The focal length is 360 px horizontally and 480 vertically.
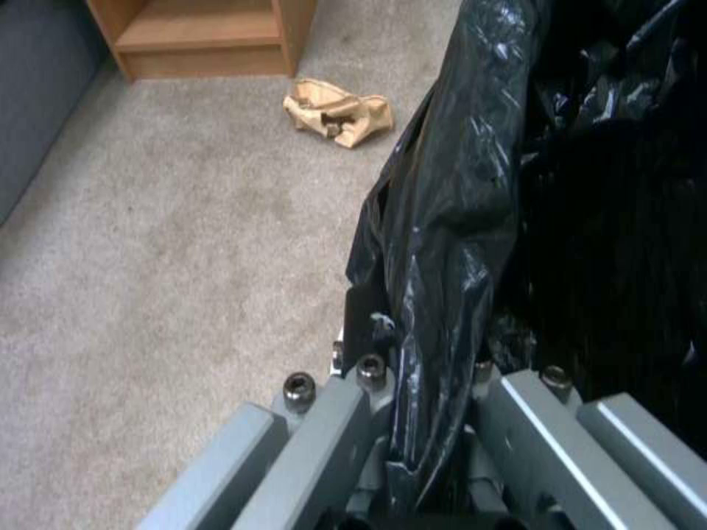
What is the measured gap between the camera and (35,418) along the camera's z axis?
44.2cm

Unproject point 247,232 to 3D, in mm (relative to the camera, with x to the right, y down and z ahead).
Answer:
(-162, -41, 552)

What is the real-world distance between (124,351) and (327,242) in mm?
296

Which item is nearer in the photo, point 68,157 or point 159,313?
point 159,313

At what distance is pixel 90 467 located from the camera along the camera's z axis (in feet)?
1.339

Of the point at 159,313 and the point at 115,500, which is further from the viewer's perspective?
the point at 159,313

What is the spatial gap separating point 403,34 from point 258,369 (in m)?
0.622

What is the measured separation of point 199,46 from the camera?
0.724 m

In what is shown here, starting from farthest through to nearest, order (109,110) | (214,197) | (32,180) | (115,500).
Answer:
(109,110) > (32,180) > (214,197) > (115,500)

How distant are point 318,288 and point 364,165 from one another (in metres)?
0.193

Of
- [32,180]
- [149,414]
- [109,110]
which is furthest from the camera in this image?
[109,110]

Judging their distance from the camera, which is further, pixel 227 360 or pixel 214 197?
pixel 214 197

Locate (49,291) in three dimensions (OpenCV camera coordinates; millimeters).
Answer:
(-458, 26, 535)

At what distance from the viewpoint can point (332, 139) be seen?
0.631 meters

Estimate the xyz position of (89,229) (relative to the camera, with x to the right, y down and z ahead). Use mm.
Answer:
(-436, -49, 588)

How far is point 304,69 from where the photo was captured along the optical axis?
2.456 feet

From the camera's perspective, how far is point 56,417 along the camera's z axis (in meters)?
0.440

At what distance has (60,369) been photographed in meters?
0.472

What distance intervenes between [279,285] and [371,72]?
0.407m

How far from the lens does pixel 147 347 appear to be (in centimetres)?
47.5

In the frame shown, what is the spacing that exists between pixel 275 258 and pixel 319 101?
0.242 meters

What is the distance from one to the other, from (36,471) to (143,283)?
8.13 inches

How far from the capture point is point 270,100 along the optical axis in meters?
0.706
